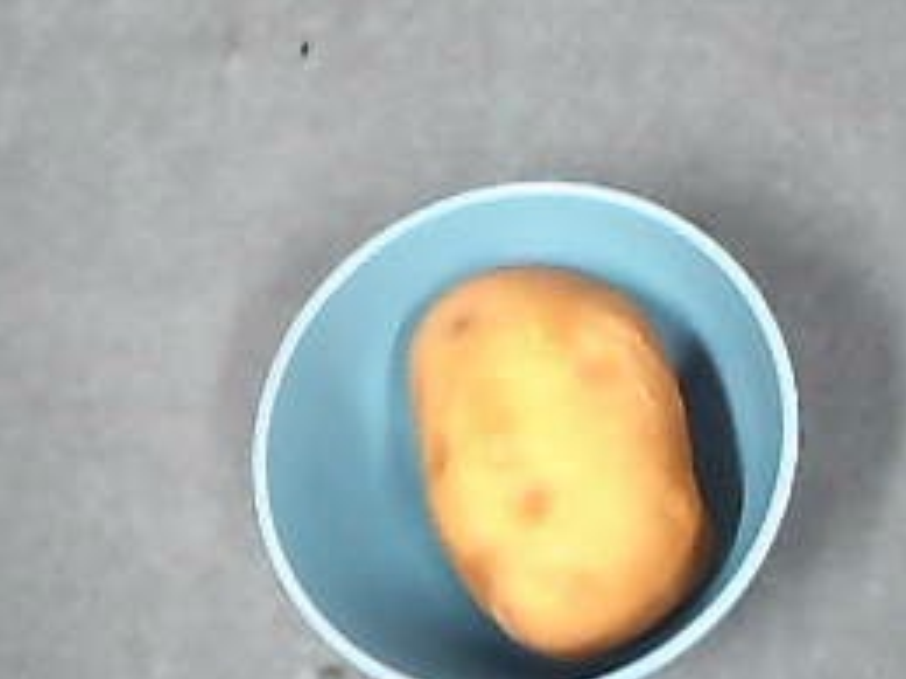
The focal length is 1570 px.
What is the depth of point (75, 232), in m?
0.47
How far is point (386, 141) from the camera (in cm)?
44.4
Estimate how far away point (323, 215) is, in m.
0.44
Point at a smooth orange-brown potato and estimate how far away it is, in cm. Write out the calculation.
Pixel: (557, 460)
Edge pixels: (517, 268), (596, 652)
Apparent span = √((596 - 517)² + (652 - 268)²) = 392 px
Real span ≈ 8.8 cm
Depth = focal length · real span / apparent span = 1570 · 8.8 / 392 = 35.2 cm
